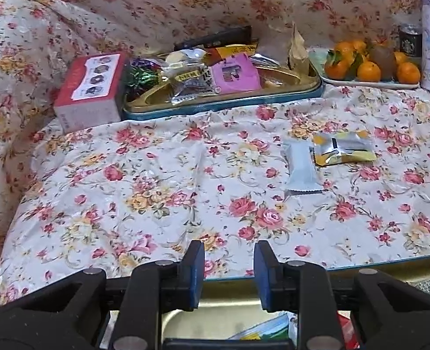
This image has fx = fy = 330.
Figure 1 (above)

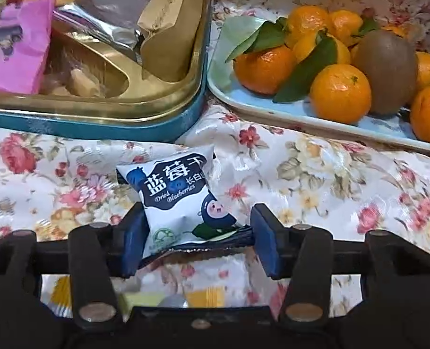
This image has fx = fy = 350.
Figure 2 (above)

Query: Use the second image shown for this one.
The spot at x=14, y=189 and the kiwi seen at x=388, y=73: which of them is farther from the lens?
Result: That would be the kiwi seen at x=388, y=73.
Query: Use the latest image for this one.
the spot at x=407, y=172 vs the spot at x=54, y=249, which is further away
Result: Probably the spot at x=407, y=172.
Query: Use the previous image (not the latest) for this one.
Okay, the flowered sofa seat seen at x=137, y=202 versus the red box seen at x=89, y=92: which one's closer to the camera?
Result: Pretty sure it's the flowered sofa seat.
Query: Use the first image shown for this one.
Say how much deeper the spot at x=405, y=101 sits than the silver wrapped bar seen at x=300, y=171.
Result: Looks like 0.08 m.
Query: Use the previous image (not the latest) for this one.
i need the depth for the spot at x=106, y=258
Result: 0.32 m.
